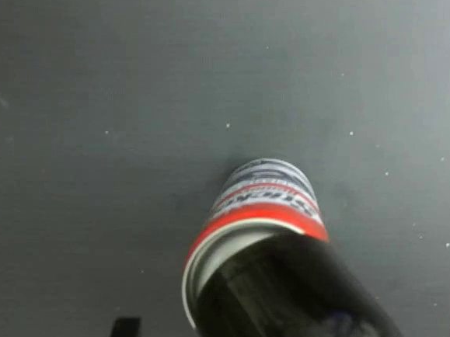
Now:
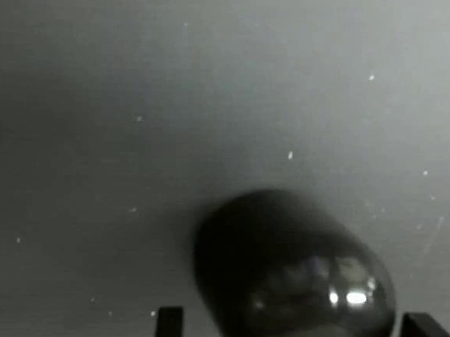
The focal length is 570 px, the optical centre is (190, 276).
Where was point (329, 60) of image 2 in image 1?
out of view
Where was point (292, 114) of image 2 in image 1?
out of view
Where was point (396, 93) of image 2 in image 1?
out of view
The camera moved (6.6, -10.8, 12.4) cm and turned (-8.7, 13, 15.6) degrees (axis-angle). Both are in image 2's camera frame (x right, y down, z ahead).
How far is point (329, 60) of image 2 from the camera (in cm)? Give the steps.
In image 1: out of view, so can't triangulate
Estimated depth ≈ 17.4 cm
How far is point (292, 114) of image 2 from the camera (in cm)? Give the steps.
In image 1: out of view, so can't triangulate
Estimated depth ≈ 18.0 cm
